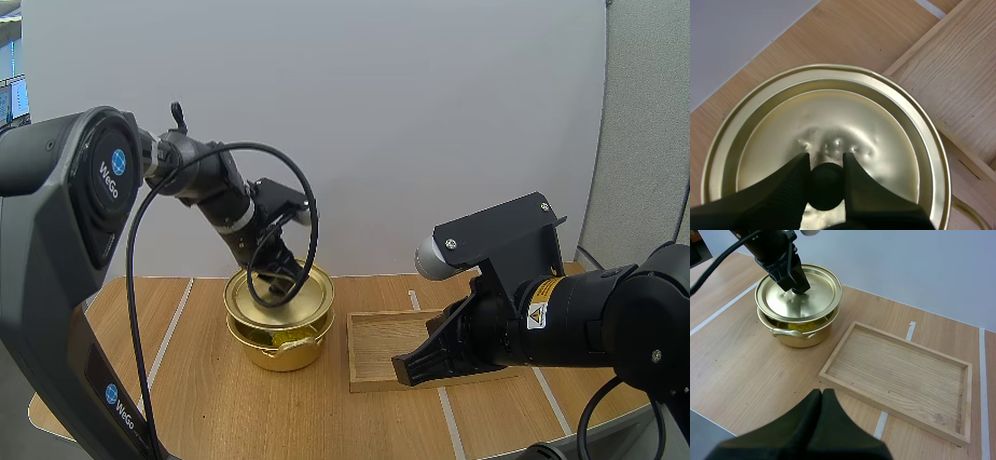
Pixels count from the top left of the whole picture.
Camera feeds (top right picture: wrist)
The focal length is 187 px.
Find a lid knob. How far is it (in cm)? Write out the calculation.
Position in the image: (826, 187)
Endpoints: (825, 162), (825, 210)
Apparent size = 210 - 162 = 48 px
Real size ≈ 2.9 cm
Depth = focal length * real size / apparent size = 187 * 2.9 / 48 = 11.3 cm
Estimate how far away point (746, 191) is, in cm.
7.3
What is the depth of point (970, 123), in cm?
21.0
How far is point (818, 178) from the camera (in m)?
0.115
